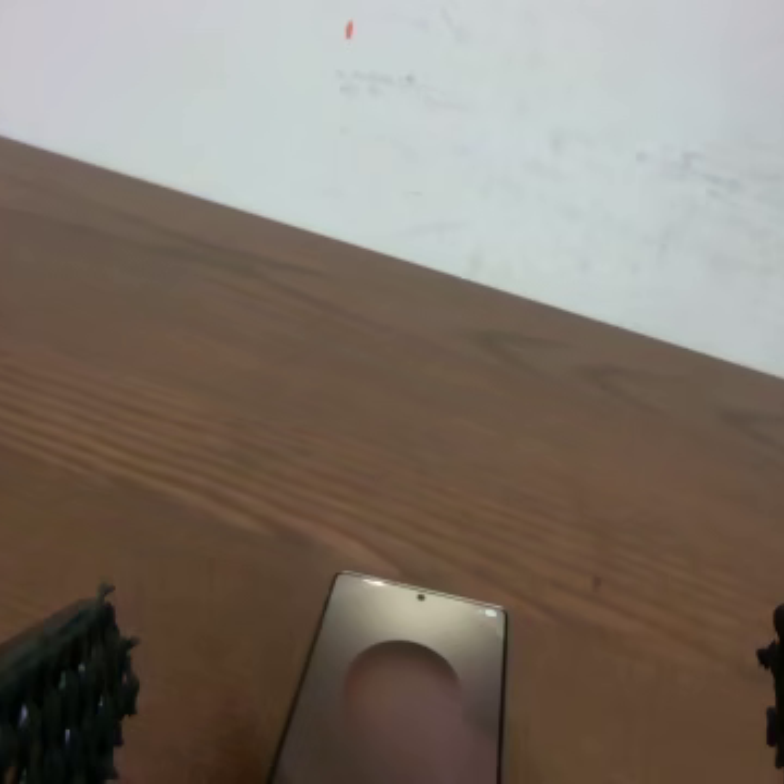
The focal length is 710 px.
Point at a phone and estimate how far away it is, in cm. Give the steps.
Pixel: (397, 719)
Endpoints: (301, 677), (503, 686)
Apparent span = sqrt((503 - 301)^2 + (686 - 677)^2) = 202 px
Actual span: about 8.0 cm
Depth = focal length * actual span / apparent span = 710 * 8.0 / 202 = 28.1 cm
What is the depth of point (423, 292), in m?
0.575
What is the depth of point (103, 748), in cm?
8.7
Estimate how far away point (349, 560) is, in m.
0.321
